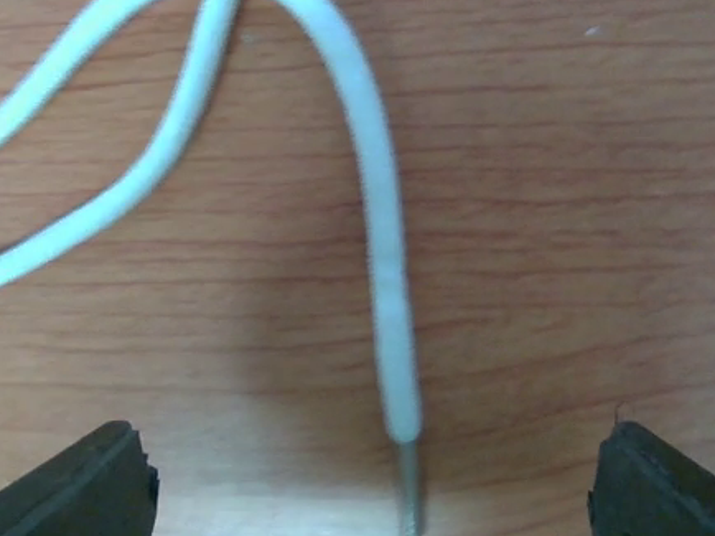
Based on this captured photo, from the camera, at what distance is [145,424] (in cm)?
12.3

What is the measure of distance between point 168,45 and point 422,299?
0.215 ft

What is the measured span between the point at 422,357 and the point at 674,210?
0.05 meters

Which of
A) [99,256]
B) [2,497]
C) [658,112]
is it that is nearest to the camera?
[2,497]

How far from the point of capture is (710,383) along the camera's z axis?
102mm

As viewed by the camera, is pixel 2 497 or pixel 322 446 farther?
pixel 322 446

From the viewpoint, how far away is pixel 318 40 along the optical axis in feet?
0.35

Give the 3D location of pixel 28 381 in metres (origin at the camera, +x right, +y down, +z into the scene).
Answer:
(-0.065, 0.022, 0.128)

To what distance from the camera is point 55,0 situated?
0.12 metres

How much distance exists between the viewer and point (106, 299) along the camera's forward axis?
4.86 inches

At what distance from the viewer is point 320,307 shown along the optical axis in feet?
0.38

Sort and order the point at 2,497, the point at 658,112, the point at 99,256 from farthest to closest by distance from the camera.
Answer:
the point at 99,256 → the point at 658,112 → the point at 2,497

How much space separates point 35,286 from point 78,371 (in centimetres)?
1.9

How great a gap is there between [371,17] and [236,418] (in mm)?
75

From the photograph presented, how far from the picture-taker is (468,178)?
10.7 centimetres

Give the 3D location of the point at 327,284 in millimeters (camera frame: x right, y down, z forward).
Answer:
(-5, 3, 114)

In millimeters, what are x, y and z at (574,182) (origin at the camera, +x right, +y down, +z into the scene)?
(35, -14, 104)

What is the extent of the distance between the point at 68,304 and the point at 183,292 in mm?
24

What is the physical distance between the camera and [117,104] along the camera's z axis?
0.12m

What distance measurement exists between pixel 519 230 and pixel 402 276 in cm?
2.1

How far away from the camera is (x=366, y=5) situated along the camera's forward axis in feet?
0.36

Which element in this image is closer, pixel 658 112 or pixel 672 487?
pixel 672 487

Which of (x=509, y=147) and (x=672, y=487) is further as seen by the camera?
(x=509, y=147)
